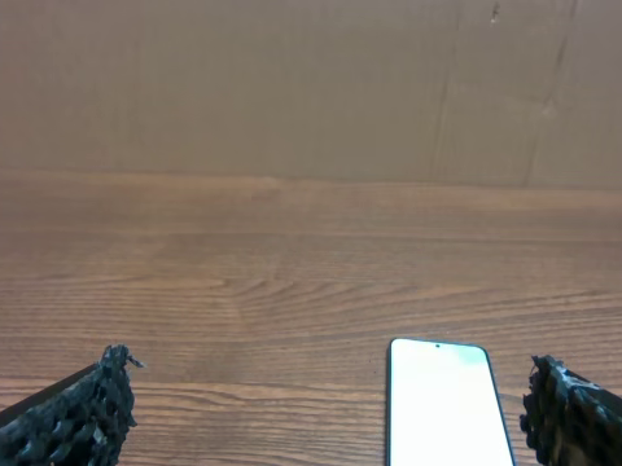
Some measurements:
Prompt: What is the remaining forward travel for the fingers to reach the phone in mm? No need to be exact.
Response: 115 millimetres from the fingertips.

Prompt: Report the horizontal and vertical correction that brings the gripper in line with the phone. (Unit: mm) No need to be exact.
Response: Needs 72 millimetres to the right and 160 millimetres down to point at the phone.

